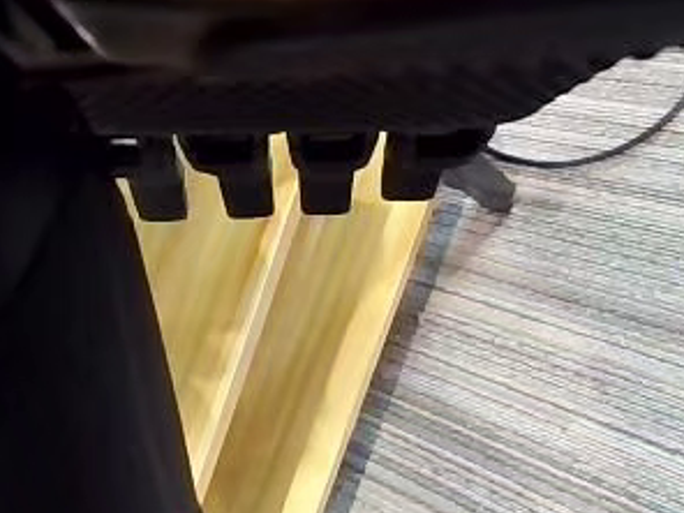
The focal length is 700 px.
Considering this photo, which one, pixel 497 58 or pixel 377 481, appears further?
pixel 377 481

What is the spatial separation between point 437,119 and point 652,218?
1.886ft

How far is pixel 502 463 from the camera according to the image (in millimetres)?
604

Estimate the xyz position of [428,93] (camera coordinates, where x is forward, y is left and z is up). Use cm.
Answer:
(6.3, -0.7, 1.4)

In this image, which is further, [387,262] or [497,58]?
[387,262]

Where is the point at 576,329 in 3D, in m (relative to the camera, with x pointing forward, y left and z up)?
(0.602, -0.193, -0.062)

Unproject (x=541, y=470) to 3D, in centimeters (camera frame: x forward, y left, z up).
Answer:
(59.0, -16.5, -17.8)

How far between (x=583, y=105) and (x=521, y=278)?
0.15m

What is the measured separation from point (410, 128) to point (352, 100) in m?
0.01

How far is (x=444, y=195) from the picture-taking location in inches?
26.58

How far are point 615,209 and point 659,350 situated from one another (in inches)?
4.68

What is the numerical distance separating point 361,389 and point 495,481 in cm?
14.5

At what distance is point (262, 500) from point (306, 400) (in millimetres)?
94

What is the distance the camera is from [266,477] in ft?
1.90

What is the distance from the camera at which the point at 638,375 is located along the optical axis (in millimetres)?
575

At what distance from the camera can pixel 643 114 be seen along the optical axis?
0.61m

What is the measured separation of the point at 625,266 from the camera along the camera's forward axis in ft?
1.95

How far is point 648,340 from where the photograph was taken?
578mm

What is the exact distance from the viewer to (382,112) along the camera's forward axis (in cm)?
6.7

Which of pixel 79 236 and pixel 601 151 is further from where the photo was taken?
pixel 601 151

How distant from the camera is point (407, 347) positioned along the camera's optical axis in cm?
66.2
